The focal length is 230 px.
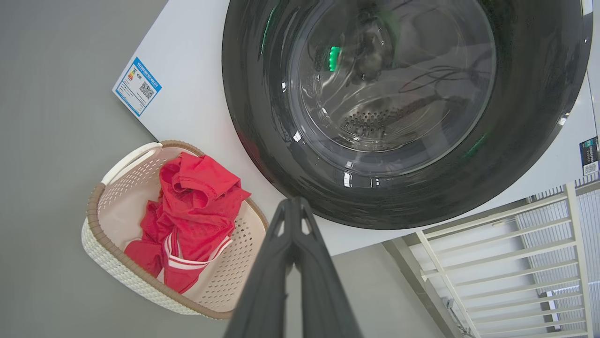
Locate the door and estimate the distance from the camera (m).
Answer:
[525, 141], 0.286 m

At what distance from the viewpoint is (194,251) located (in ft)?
1.175

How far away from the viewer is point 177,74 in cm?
38.3

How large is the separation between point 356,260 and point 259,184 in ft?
2.405

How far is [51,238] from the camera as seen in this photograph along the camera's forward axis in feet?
0.998

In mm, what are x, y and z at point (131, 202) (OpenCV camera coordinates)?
(-303, 70, 405)

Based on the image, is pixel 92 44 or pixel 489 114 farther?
pixel 92 44

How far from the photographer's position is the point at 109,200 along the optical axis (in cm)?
34.0

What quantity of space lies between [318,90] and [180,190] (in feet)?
0.867

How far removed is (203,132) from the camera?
0.434 m

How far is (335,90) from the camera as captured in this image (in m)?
0.362

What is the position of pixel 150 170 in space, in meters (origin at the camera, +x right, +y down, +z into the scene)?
(-0.255, 0.013, 0.385)

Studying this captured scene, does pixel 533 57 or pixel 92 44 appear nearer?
pixel 533 57

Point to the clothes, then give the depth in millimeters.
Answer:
[192, 207], 338 millimeters

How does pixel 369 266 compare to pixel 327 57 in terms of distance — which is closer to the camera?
pixel 327 57

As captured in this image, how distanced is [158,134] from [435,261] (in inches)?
58.82

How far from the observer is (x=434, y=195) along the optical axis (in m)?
0.356

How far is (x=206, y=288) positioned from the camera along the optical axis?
16.68 inches

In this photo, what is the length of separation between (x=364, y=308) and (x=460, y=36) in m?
0.943
